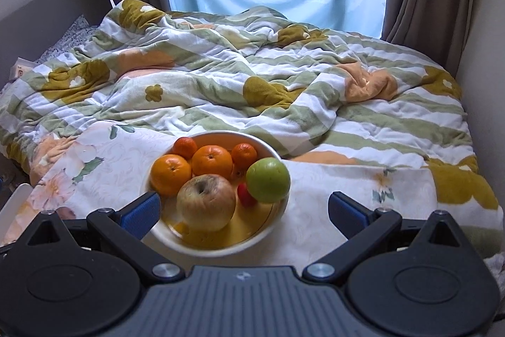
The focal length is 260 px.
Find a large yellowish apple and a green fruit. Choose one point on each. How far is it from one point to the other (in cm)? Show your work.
Large yellowish apple: pixel (206, 202), depth ≈ 27.6 cm
Green fruit: pixel (267, 175), depth ≈ 29.3 cm
Gap in the image plane ≈ 7.2 cm
Depth gap = 29.3 - 27.6 = 1.7 cm
Straight-line distance = √(gap in the image plane² + depth gap²) = √(7.2² + 1.7²) = 7.4 cm
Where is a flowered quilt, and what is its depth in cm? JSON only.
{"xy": [327, 96], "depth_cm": 71.3}
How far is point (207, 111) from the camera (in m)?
0.77
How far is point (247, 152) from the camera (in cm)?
36.2
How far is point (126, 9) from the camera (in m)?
1.04
